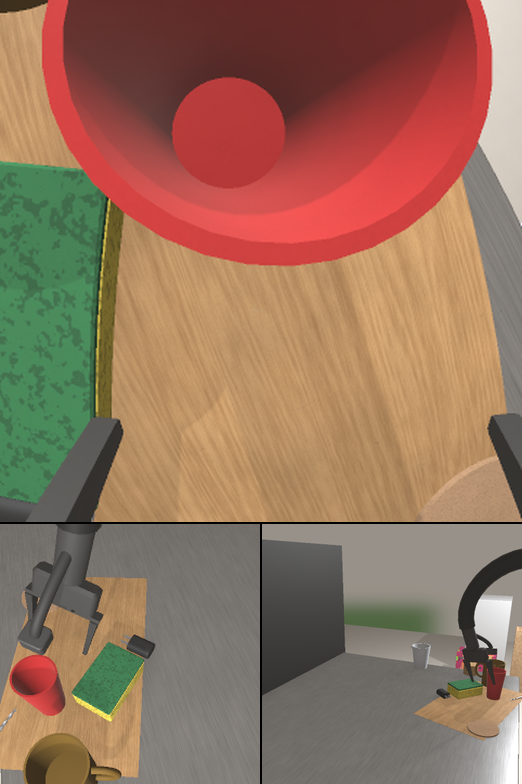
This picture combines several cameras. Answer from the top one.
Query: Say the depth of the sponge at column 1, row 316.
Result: 12 cm
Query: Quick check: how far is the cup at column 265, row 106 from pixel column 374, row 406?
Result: 13 cm
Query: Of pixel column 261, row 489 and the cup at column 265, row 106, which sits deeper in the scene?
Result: pixel column 261, row 489
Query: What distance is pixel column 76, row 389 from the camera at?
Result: 12 cm
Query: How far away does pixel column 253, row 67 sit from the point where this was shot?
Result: 14 cm
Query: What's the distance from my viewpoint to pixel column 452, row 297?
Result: 18 cm
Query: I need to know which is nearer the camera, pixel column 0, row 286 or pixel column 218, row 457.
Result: pixel column 0, row 286
